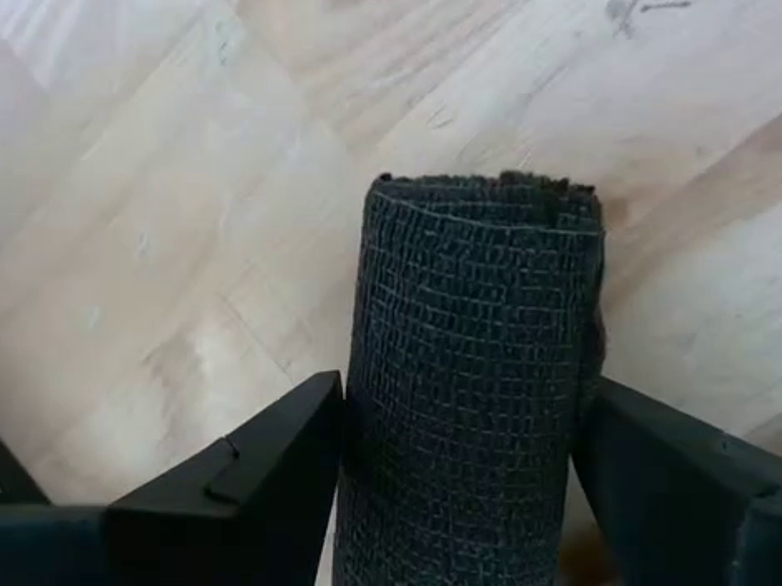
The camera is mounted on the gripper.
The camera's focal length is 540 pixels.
How far sideways, vertically and forward or back is the black roll at (475, 370) from the tool tip?

right by 0.1 cm, up by 1.5 cm, back by 2.2 cm

